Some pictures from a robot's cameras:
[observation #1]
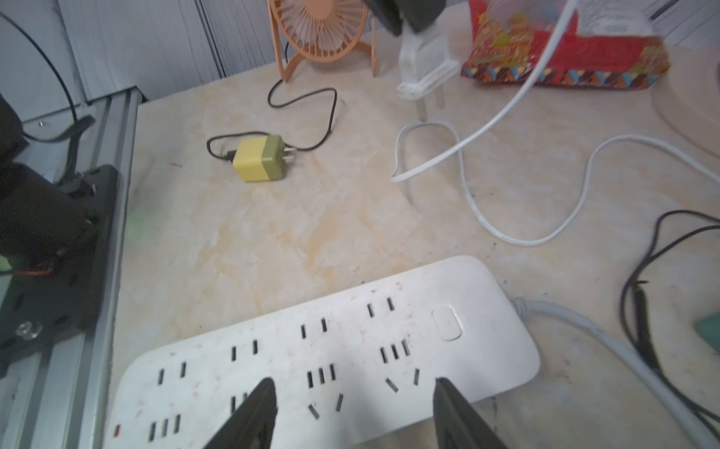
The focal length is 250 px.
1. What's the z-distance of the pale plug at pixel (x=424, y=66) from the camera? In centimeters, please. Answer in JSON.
{"value_cm": 11.4}
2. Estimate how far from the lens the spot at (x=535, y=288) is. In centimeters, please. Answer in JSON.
{"value_cm": 16.6}
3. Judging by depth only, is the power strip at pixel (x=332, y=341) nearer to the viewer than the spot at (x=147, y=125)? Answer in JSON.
{"value": true}
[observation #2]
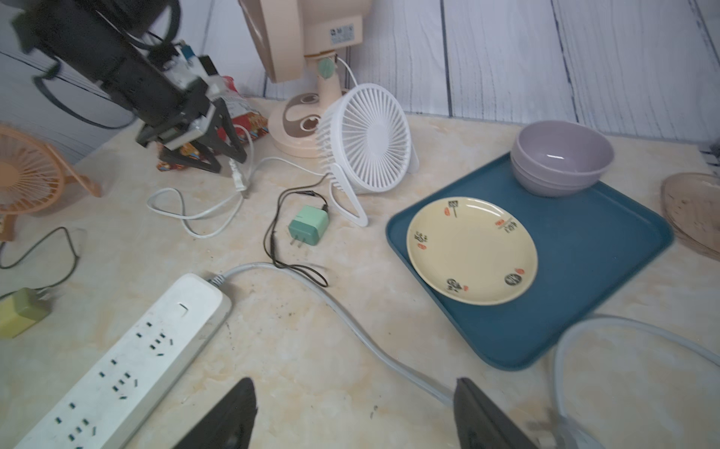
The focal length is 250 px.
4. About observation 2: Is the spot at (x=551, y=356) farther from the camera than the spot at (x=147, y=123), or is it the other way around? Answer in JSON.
{"value": "spot at (x=147, y=123)"}
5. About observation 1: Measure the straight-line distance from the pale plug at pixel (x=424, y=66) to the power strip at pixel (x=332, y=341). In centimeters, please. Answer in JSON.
{"value_cm": 13.8}
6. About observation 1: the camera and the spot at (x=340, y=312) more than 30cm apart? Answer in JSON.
{"value": false}
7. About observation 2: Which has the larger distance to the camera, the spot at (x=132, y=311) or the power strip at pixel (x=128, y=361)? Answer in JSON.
{"value": "spot at (x=132, y=311)"}
